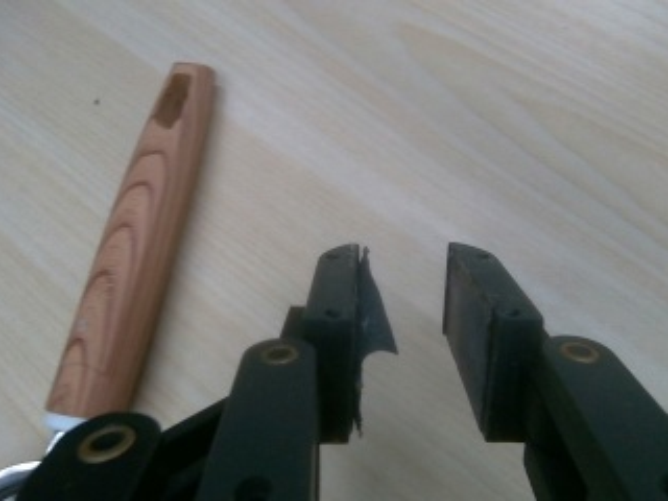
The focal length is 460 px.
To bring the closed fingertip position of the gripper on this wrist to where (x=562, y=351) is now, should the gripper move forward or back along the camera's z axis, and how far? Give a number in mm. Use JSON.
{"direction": "back", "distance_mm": 43}

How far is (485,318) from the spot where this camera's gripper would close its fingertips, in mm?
36

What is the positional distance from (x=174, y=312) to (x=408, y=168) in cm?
9.6

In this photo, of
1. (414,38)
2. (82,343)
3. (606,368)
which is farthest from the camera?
(414,38)

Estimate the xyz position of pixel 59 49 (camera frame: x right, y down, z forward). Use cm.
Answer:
(-11.3, -8.3, 19.4)

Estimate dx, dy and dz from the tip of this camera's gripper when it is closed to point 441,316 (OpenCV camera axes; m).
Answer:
(0.019, 0.015, 0.035)

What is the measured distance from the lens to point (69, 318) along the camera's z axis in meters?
0.166

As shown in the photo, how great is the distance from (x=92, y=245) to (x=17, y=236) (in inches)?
1.19

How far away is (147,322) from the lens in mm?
154

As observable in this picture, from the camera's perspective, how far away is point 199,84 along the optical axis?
6.57 inches

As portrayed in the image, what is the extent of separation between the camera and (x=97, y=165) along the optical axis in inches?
7.00

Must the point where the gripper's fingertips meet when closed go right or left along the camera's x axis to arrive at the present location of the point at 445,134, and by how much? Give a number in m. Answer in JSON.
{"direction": "right", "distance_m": 0.024}

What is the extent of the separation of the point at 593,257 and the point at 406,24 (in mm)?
111

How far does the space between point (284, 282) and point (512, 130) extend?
96 millimetres

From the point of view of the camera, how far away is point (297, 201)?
0.163m

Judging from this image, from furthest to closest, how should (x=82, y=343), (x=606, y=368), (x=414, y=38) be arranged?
(x=414, y=38), (x=82, y=343), (x=606, y=368)

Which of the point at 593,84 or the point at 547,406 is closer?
the point at 547,406

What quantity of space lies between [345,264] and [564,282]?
8.7 cm

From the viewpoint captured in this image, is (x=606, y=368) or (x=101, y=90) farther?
(x=101, y=90)

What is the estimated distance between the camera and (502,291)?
0.081 meters

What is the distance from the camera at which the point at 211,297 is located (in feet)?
0.526

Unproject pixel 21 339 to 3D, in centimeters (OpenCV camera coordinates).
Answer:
(-11.0, 3.1, 16.6)

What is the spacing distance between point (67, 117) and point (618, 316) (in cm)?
21.3

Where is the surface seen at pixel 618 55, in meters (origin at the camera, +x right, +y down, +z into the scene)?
(0.104, -0.071, 0.158)

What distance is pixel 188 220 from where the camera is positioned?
16.8 centimetres

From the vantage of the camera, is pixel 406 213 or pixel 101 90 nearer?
pixel 406 213

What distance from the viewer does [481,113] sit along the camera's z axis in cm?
16.0
